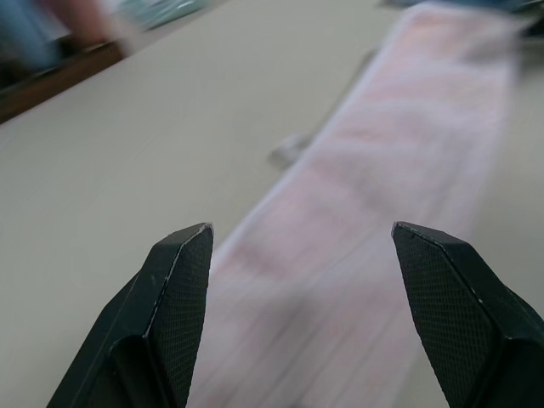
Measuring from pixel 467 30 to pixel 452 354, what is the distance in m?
0.38

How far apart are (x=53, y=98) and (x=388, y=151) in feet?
1.30

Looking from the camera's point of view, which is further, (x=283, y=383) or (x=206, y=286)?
(x=283, y=383)

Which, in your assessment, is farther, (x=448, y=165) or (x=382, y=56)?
(x=382, y=56)

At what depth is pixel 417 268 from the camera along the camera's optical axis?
0.09 m

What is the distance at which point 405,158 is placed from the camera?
0.23 metres

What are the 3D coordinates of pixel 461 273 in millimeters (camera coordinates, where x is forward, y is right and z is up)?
(68, 39, -14)

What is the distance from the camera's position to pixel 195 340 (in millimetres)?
81

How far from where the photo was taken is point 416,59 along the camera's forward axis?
31.8 cm

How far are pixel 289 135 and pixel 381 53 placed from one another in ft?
0.50

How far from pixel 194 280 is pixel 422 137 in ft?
0.71

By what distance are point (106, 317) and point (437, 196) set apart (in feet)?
0.64

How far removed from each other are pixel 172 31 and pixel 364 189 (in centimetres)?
41.9

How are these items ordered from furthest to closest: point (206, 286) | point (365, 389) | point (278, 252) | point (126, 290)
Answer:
point (278, 252) → point (365, 389) → point (206, 286) → point (126, 290)

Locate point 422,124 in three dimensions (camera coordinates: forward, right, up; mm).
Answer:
(252, 114, 61)

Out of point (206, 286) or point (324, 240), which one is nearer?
point (206, 286)

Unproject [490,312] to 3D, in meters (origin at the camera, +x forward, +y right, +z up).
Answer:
(0.060, 0.040, -0.020)

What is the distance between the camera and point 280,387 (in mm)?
144

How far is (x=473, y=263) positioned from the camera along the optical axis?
71mm

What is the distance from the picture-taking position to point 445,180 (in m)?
0.21

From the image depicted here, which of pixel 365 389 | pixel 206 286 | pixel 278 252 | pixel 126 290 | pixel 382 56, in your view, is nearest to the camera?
pixel 126 290

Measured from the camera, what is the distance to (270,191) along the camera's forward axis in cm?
22.7

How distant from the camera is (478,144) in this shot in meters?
0.23
